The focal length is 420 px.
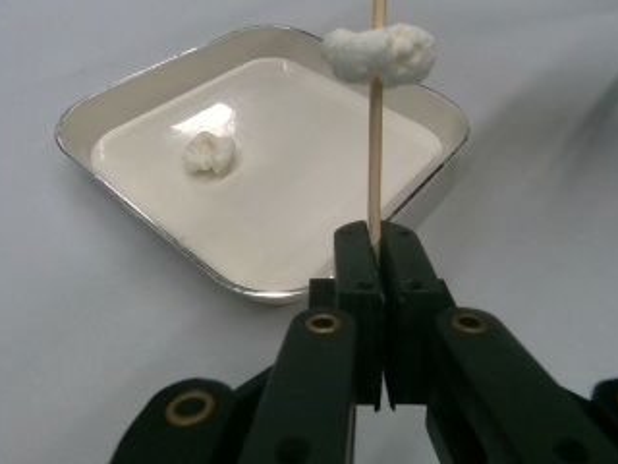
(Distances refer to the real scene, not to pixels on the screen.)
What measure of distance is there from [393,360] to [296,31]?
22.6 cm

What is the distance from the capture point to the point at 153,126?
215mm

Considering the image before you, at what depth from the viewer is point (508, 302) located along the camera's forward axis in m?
0.16

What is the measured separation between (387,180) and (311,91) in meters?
0.08

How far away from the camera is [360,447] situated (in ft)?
0.42

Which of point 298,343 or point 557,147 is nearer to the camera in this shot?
point 298,343

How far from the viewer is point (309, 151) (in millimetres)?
207

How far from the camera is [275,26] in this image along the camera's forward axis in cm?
25.2

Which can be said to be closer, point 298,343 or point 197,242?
point 298,343

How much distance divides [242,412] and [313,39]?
0.760ft

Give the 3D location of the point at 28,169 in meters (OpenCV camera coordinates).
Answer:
(-0.128, -0.029, 0.196)

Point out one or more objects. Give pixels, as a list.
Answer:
- thin wooden skewer (377, 165)

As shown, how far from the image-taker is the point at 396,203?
7.40 inches

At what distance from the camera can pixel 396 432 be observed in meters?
0.13

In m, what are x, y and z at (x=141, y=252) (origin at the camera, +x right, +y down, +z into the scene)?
(-0.066, 0.008, 0.169)

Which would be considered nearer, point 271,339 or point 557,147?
point 271,339

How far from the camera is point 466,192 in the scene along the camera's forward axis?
0.649ft

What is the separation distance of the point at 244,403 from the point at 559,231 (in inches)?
6.87
